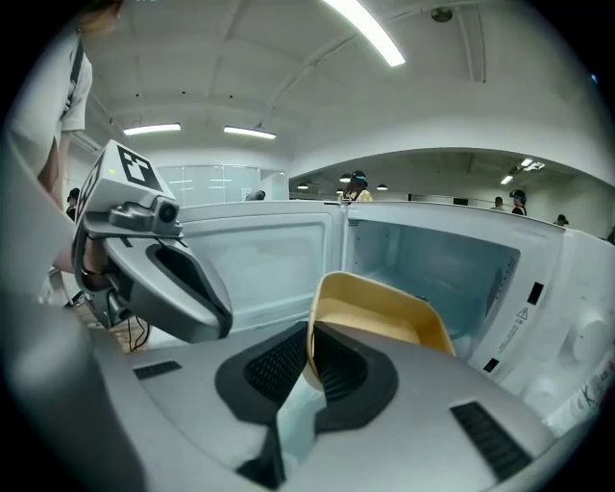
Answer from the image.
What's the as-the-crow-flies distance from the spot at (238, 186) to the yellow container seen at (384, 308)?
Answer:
About 4.60 meters.
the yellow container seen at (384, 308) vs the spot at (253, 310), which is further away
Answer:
The spot at (253, 310).
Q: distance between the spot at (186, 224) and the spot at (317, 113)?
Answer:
About 4.60 meters.
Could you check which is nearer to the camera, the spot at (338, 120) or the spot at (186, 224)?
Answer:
The spot at (186, 224).
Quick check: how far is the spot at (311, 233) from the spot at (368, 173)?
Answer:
About 6.14 meters.
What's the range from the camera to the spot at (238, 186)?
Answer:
About 3.78 meters.
